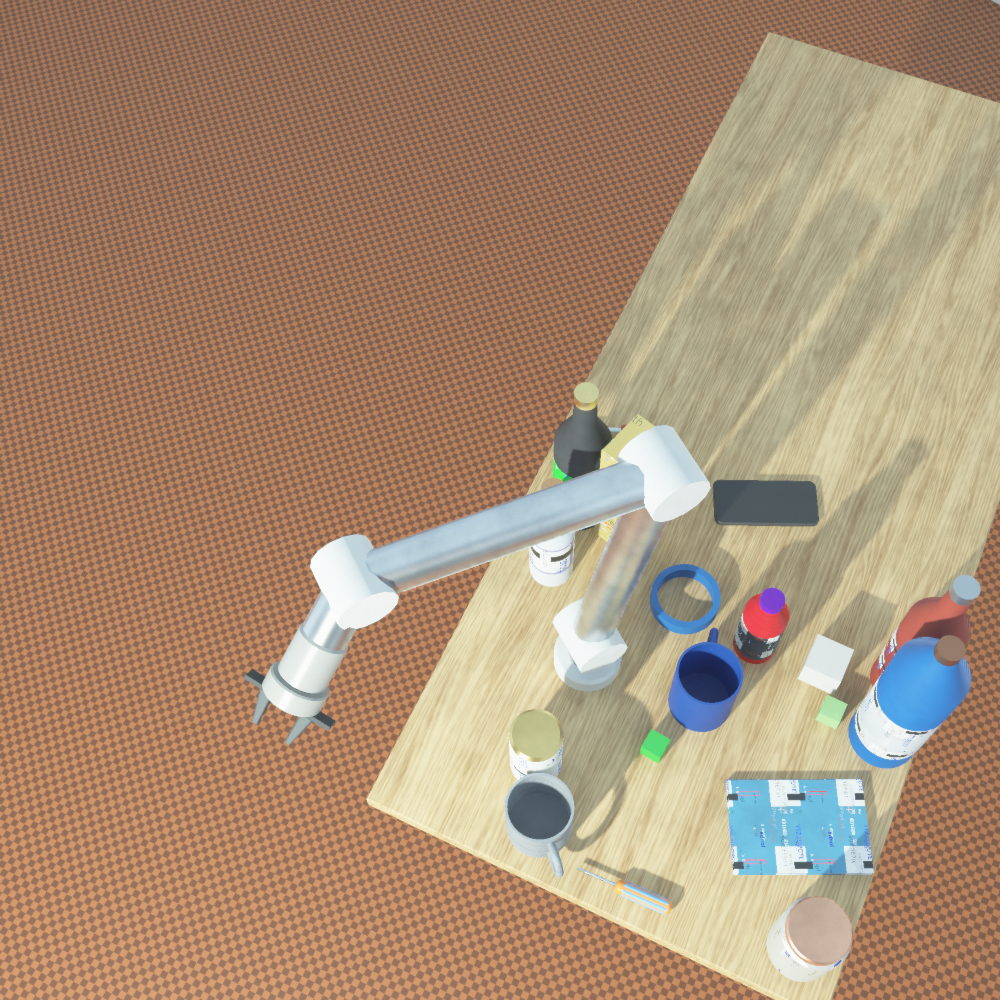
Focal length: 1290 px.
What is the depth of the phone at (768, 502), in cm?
181.1
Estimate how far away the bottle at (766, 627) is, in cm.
154.8
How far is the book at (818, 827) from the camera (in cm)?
159.8
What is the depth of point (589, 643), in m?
1.608
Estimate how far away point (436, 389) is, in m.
3.013
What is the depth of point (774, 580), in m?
1.776
